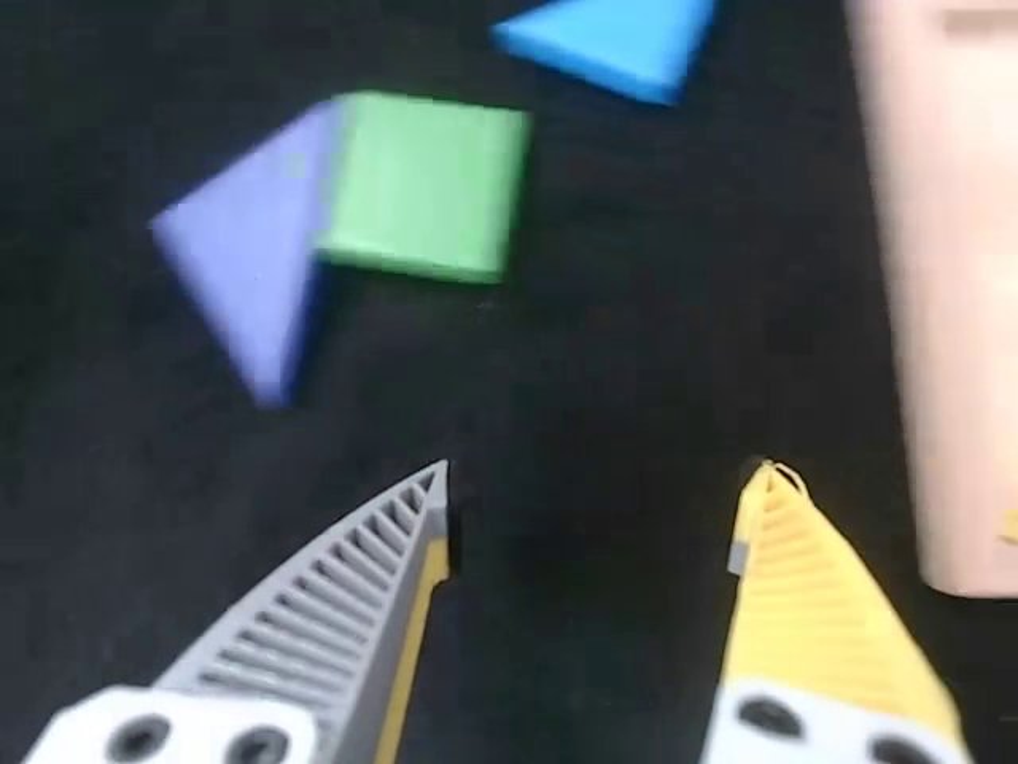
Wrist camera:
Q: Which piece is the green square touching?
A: The green square is right next to the purple triangle, along its right side.
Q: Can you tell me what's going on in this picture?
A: A two-fingered gripper is open over a dark surface with a few colourful flat shapes and a pale pinkish object at the right edge.
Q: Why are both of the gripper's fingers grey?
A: They aren't; one is mostly yellow.
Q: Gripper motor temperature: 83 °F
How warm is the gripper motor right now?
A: 83 °F
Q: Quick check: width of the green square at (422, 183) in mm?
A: 39
